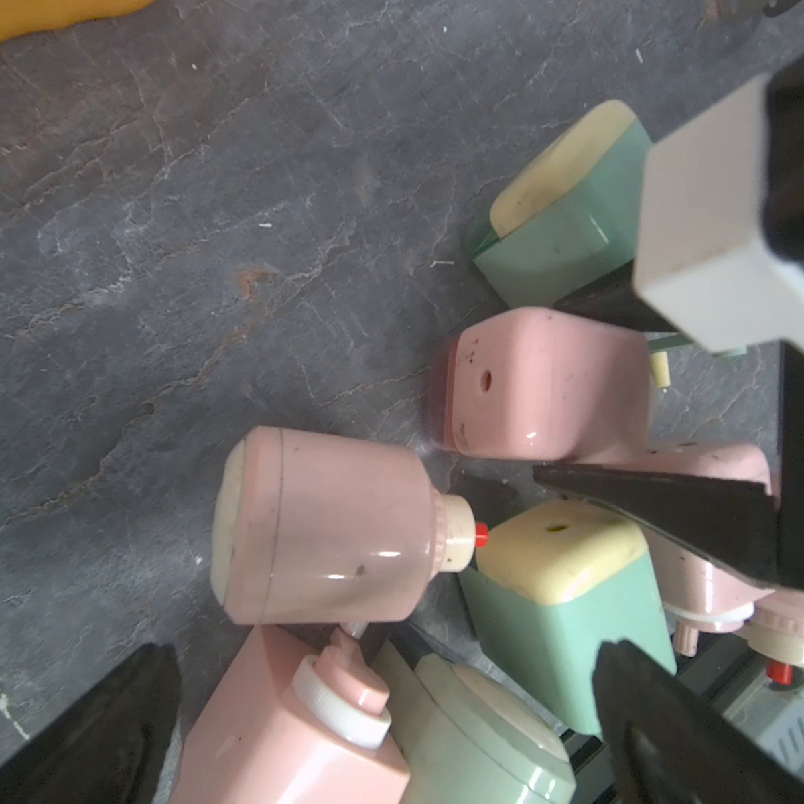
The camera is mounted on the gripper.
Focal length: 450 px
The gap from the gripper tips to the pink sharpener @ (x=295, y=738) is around 6 cm.
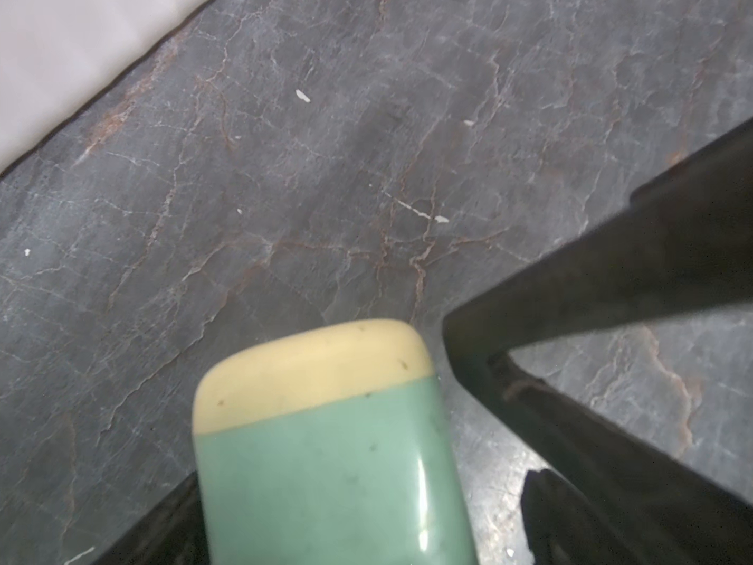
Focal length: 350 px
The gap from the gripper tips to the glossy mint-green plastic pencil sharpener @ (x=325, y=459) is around 3 cm.
